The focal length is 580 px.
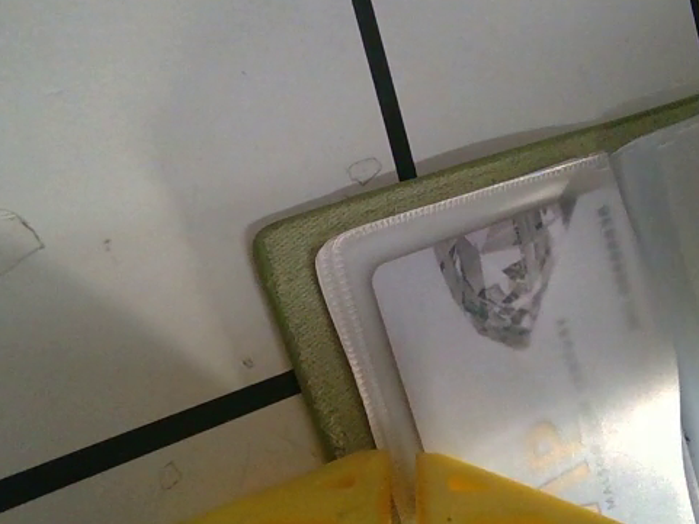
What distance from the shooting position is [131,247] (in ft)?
0.27

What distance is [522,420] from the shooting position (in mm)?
99

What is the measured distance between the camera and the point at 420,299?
0.317 ft

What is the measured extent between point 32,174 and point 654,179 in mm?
116

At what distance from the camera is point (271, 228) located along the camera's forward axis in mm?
91

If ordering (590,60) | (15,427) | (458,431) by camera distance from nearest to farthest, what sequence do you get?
1. (15,427)
2. (458,431)
3. (590,60)

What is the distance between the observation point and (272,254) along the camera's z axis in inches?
3.55

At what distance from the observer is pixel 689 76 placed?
0.14 metres

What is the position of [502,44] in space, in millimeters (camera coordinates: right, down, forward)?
(31, -44, 114)

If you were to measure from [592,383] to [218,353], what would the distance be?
68 mm

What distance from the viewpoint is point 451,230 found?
10.0 centimetres

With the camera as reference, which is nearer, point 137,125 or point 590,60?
point 137,125

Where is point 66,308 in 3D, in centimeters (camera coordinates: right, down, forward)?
(-3.8, 0.6, 7.9)

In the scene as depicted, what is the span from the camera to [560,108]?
0.12m

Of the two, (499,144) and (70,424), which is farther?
(499,144)

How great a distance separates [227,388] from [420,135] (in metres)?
0.06

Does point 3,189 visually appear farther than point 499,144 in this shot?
No

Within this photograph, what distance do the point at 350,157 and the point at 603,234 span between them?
0.175ft

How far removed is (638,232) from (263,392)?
82mm

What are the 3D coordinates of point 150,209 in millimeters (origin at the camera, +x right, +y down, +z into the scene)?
(-28, -7, 84)

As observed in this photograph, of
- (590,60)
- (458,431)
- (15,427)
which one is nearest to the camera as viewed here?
(15,427)

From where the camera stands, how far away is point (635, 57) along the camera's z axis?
132mm
